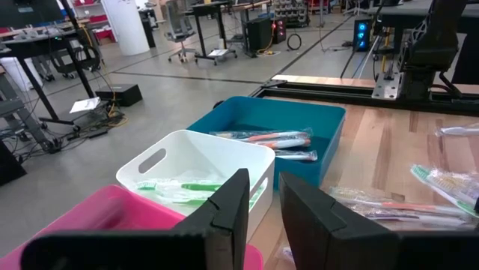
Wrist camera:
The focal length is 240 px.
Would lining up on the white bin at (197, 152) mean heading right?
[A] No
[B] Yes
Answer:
[A]
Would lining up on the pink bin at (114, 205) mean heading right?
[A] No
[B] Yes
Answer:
[A]
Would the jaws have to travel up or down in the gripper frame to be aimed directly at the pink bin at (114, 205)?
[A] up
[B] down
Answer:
[B]
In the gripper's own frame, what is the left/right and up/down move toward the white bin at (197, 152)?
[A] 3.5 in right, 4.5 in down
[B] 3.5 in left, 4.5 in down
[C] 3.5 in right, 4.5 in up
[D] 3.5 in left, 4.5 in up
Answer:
[B]
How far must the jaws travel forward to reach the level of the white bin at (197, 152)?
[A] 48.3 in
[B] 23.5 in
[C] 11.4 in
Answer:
[C]
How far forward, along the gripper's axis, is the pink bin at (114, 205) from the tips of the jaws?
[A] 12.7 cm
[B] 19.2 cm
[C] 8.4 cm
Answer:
[B]
